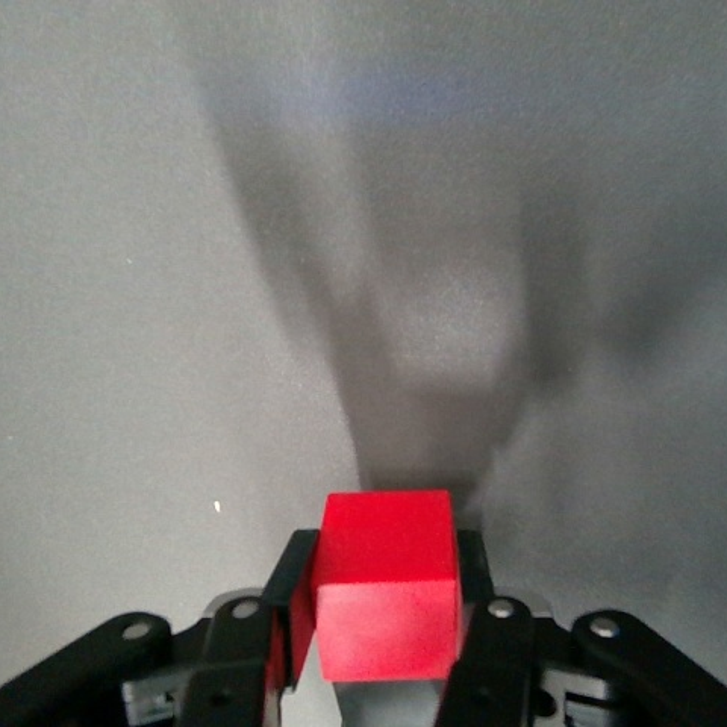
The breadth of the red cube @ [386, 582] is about 0.03 m.
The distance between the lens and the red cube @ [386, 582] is 0.14 m.
